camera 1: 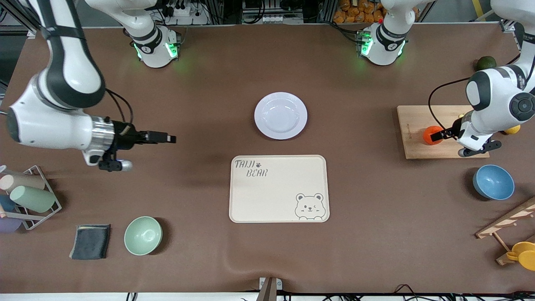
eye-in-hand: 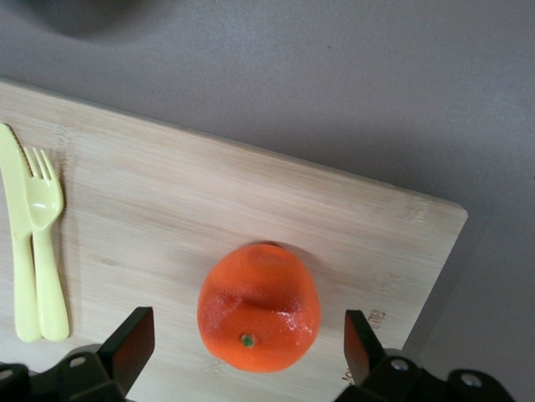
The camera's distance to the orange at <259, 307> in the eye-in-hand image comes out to 7 inches.
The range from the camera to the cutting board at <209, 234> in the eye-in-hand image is 9 inches.
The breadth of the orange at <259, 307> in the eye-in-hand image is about 3 inches.
